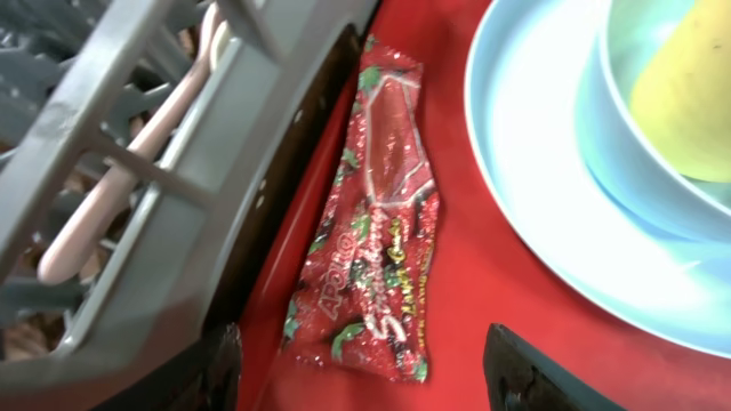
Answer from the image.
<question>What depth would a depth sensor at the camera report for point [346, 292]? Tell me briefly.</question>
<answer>Approximately 145 millimetres.</answer>
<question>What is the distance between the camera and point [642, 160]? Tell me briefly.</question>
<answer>129 millimetres.</answer>
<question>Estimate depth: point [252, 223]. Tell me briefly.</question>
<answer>139 millimetres or so.</answer>
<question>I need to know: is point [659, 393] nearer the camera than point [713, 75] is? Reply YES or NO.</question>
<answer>NO</answer>
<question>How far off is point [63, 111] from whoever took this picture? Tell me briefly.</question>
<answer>Estimated at 71 millimetres.</answer>
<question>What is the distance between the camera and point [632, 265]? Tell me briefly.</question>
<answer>Somewhere near 142 millimetres.</answer>
